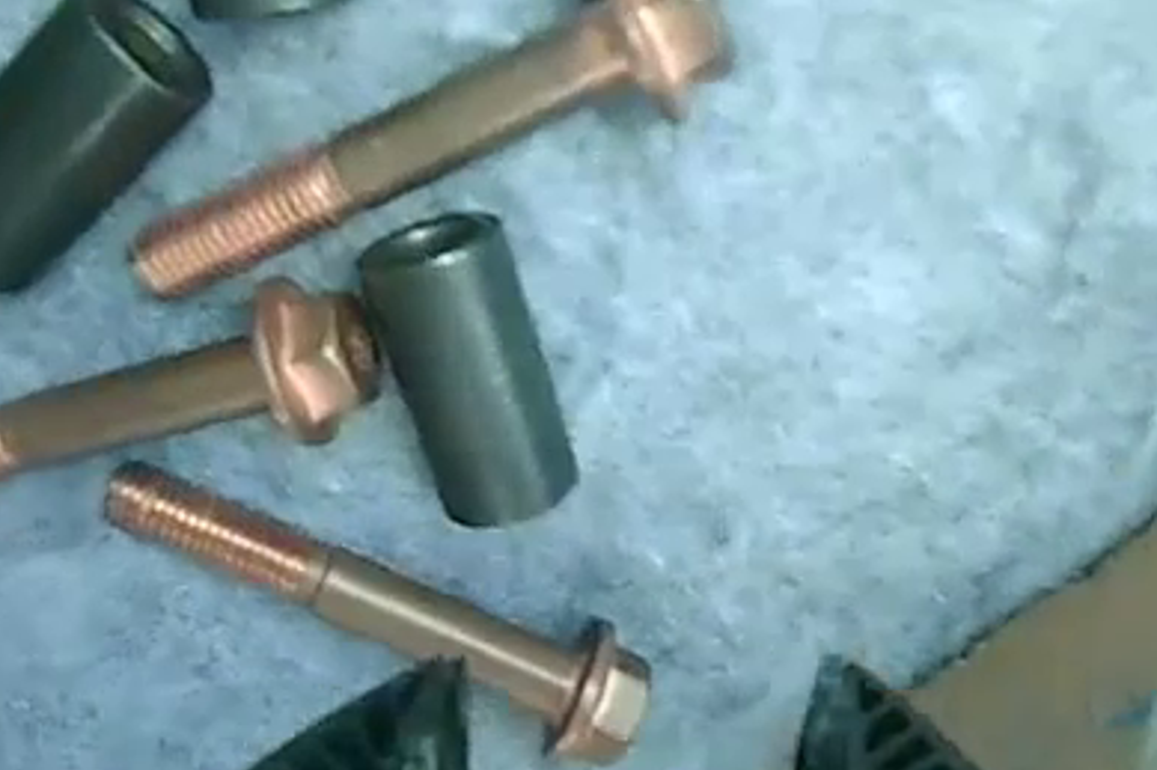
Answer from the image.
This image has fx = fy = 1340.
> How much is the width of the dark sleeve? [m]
0.017
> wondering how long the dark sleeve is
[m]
0.037
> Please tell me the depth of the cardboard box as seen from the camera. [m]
0.162
